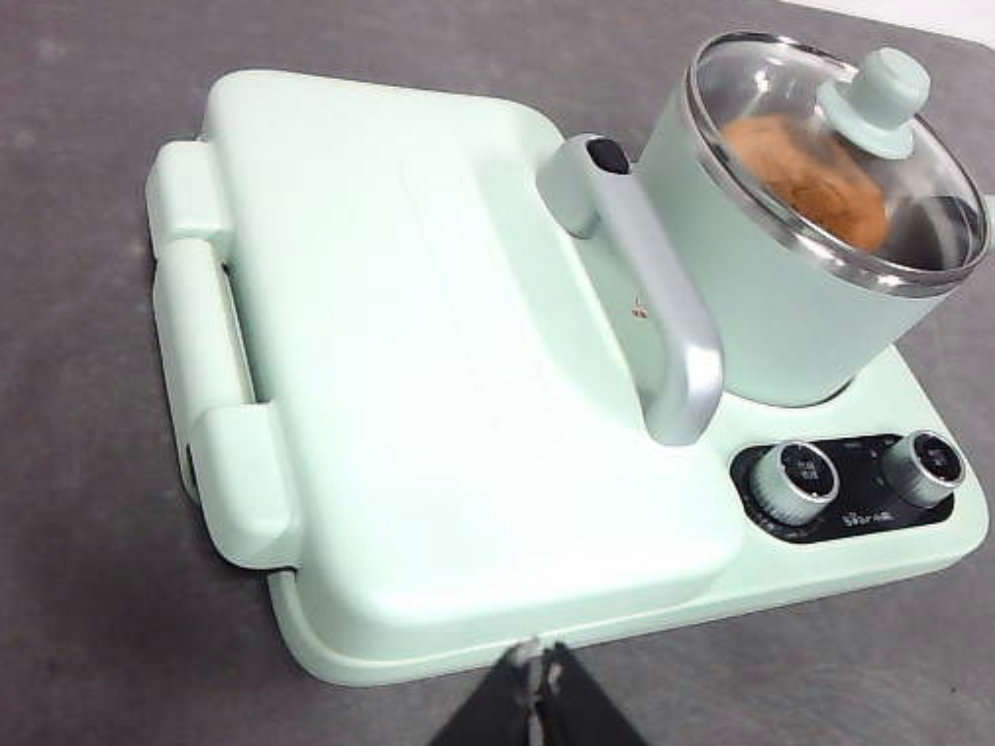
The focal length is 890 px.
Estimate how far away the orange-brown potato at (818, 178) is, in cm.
41.6
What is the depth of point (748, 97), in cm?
43.7
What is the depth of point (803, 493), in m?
0.369
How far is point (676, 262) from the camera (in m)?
0.343
